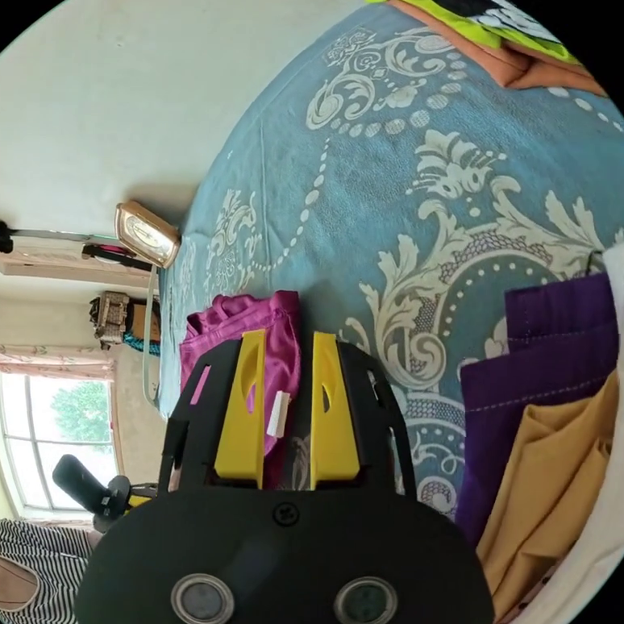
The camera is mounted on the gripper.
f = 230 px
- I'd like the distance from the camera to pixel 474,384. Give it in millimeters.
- 111mm, roughly.
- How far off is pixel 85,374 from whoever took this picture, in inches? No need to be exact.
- 95in, roughly.
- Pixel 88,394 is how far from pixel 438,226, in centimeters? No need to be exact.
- Estimated: 481cm.
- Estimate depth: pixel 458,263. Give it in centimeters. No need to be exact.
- Roughly 15cm from the viewpoint.
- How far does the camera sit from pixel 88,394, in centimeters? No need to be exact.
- Estimated at 249cm.
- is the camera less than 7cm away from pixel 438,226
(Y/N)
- N
